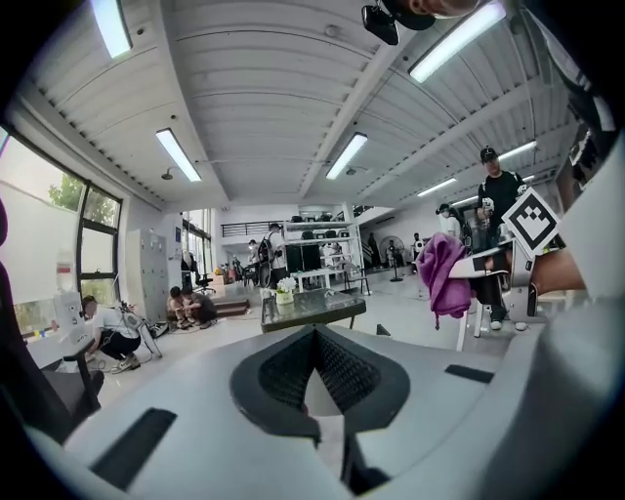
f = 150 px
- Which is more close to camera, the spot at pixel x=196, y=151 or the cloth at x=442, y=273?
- The cloth at x=442, y=273
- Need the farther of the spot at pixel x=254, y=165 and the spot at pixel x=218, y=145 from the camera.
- The spot at pixel x=254, y=165
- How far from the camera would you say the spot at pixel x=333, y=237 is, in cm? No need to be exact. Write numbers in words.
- Three hundred eighty-four centimetres
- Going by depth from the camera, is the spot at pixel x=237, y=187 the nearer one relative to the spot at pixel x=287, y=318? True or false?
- False
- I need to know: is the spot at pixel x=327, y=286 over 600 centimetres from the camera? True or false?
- False
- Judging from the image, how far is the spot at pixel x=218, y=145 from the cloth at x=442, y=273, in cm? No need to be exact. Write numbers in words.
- Two hundred ninety-four centimetres
